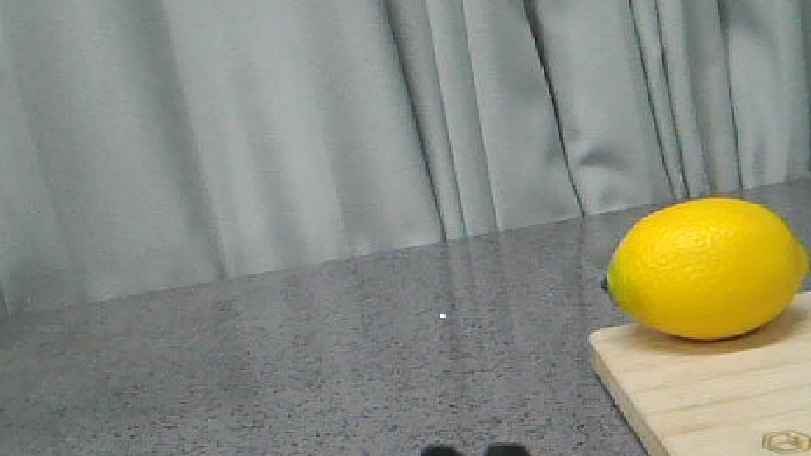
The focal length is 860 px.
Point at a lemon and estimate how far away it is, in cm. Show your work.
Pixel: (708, 266)
Opposite edges: (607, 269), (808, 269)
Size in the image = 808 − 607 = 201 px
True size ≈ 9.0 cm
Distance from the camera = focal length × true size ÷ size in the image = 860 × 9.0 ÷ 201 = 38.5 cm
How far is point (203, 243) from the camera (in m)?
0.74
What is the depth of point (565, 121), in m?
0.74
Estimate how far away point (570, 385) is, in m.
0.42
